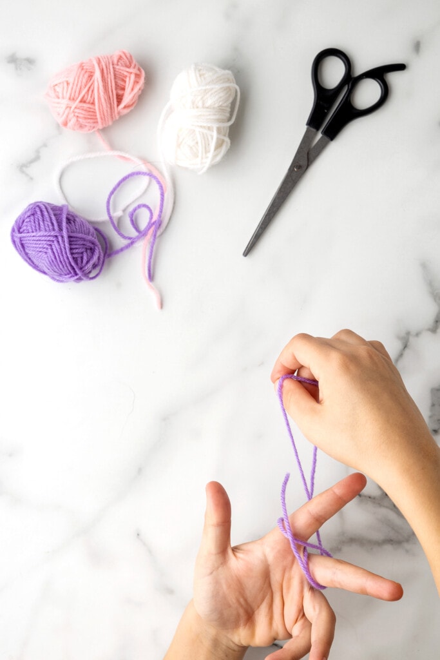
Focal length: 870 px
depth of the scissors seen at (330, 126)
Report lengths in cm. 63.6 cm or so.
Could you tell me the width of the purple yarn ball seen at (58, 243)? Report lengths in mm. It measures about 48 mm.
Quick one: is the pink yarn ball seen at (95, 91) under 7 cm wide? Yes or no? yes
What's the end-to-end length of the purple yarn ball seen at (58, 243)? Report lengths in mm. I make the purple yarn ball seen at (58, 243) about 70 mm.
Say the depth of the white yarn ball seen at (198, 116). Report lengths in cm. Approximately 60.8 cm.
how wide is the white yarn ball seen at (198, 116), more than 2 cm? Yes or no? yes
